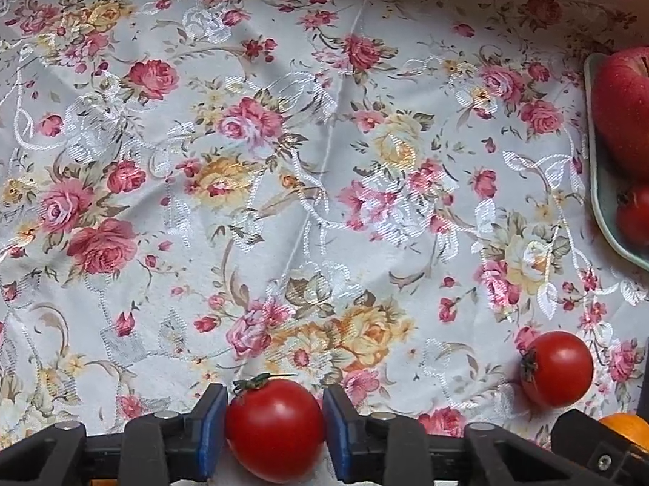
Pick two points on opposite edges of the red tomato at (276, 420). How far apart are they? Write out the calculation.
True size ≈ 3.5 cm
Opposite edges: (261, 478), (287, 379)
Apparent size = √((287 − 261)² + (478 − 379)²) = 102 px
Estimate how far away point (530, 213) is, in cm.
19.8
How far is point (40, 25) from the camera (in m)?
0.203
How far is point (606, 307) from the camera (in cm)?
19.2
